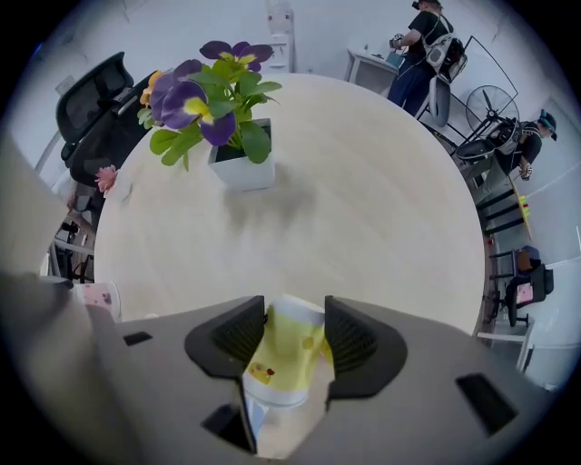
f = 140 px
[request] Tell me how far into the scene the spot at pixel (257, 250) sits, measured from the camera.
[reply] It's 159 mm away.
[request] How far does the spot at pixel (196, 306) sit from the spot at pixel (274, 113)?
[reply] They're about 362 mm apart.
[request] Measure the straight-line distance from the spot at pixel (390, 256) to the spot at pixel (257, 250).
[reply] Around 170 mm.
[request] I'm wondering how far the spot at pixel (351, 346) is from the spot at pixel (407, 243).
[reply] Close to 165 mm.
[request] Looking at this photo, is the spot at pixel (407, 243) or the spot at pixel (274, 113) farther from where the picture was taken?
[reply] Probably the spot at pixel (274, 113).
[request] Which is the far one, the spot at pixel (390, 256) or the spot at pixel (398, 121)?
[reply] Farther: the spot at pixel (398, 121)
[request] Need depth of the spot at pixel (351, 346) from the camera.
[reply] It's 66 mm away.
